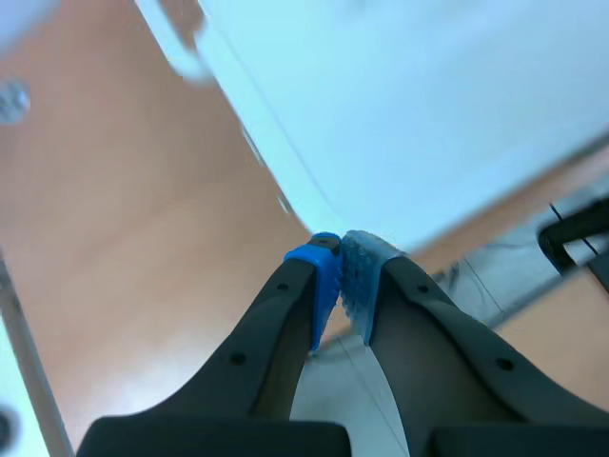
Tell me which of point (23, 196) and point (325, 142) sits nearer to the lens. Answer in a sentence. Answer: Point (325, 142) sits closer.
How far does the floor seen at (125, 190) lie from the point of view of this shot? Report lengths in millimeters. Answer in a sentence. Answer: I'd estimate 541 millimeters.
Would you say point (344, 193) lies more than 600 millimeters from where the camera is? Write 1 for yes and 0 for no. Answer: 0
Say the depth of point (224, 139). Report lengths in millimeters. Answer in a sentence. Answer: It's 510 millimeters away.
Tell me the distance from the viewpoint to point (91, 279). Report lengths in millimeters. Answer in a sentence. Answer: I'd estimate 538 millimeters.
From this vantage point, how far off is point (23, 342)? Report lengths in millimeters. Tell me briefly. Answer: Maybe 551 millimeters.
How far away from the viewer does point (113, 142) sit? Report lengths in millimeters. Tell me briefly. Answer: Looks like 557 millimeters.
